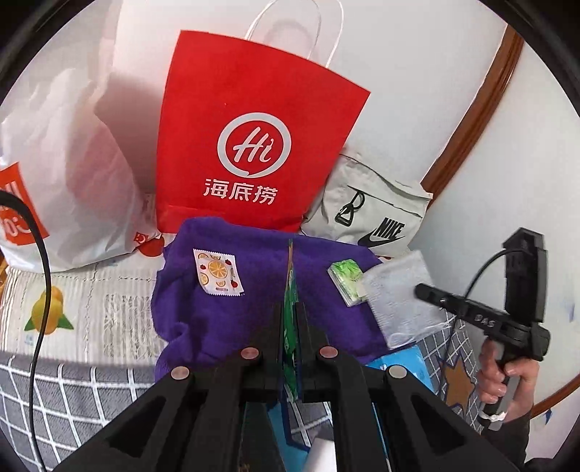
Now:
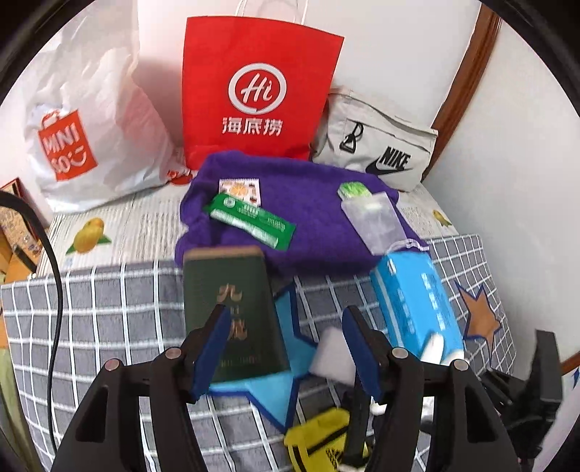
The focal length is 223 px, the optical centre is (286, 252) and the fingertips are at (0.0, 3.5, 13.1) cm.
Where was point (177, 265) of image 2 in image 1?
[156, 381]
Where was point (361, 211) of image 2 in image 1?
[352, 300]
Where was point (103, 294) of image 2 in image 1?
[76, 402]
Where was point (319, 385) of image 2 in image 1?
out of view
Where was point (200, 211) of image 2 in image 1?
[177, 316]
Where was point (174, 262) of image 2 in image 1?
[153, 376]
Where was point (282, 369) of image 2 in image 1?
out of view
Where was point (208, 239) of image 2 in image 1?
[190, 355]
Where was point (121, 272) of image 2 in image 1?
[92, 381]
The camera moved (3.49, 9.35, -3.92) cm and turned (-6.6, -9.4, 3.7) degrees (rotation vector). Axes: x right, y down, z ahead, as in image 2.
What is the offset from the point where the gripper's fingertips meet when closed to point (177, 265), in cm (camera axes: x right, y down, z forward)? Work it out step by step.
Same point in image 1: (156, 381)
Lens distortion: too large to triangulate
Depth by eye: about 21.2 cm
Right of the camera: about -11.4 cm
Down from the camera: about 1.4 cm
From the fingertips = (right, down, depth) - fingertips = (-11.4, 1.4, 21.2) - (0.0, 3.5, 13.1) = (-11.4, -2.1, 8.1) cm
Between the fingers? no
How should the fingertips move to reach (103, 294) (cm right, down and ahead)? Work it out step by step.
Same point in image 1: (76, 402)
Lens distortion: too large to triangulate
Depth by eye: about 18.6 cm
Right of the camera: about -20.8 cm
Down from the camera: about 4.8 cm
From the fingertips = (right, down, depth) - fingertips = (-20.8, 4.8, 18.6) - (0.0, 3.5, 13.1) = (-20.8, 1.3, 5.5) cm
Between the fingers? no
